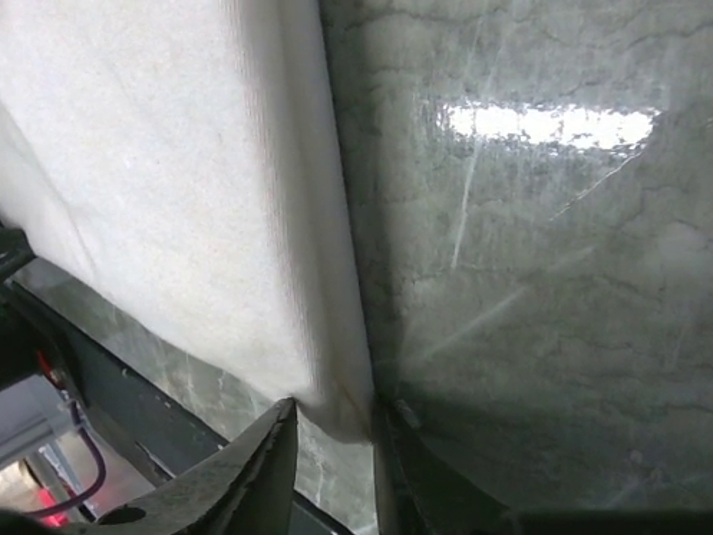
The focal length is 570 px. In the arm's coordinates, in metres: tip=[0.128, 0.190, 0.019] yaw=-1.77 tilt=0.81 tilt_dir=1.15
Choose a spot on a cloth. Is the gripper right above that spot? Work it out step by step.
Cloth: pixel (152, 136)
Spot straight below the gripper: (334, 411)
Gap right in the picture ≈ -0.048 m
Gap up in the picture ≈ 0.063 m
Picture right, in the arm's axes = (cos(yaw), sin(yaw)) = (cos(-1.77), sin(-1.77)) = (-0.198, -0.980)
Picture up, in the arm's axes = (-sin(yaw), cos(yaw)) = (0.980, -0.198)
Move = gap right × picture right + gap up × picture up = -0.048 × (-0.198, -0.980) + 0.063 × (0.980, -0.198) = (0.071, 0.035) m
Goal = tip + move = (0.128, 0.190) + (0.071, 0.035) = (0.199, 0.225) m
Distance to move = √(0.071² + 0.035²) = 0.079 m
Lined up (within 0.02 m)? 0.079 ≥ 0.02, so no
